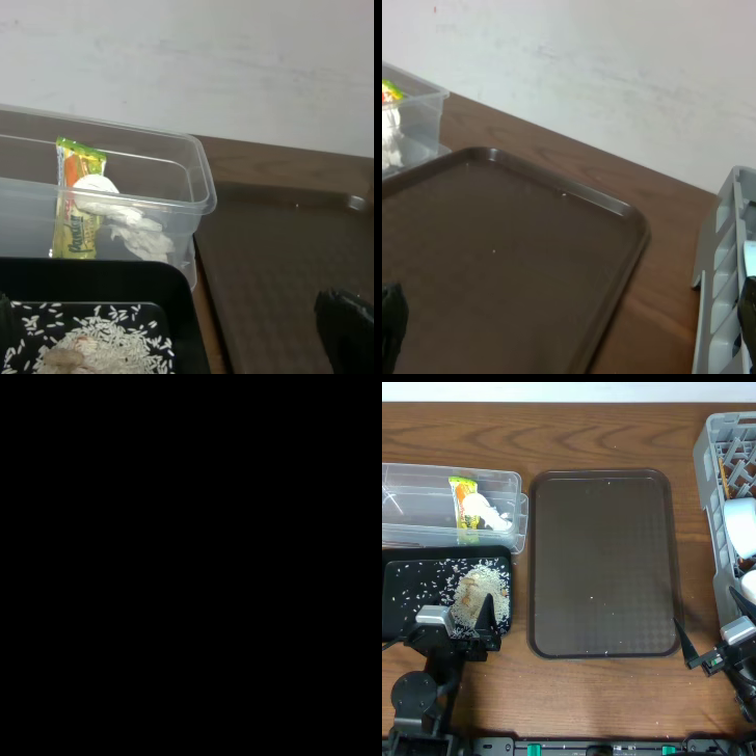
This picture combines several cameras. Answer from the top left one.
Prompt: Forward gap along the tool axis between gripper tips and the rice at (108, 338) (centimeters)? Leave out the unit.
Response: 11

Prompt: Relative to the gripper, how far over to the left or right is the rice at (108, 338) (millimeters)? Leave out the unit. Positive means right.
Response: -40

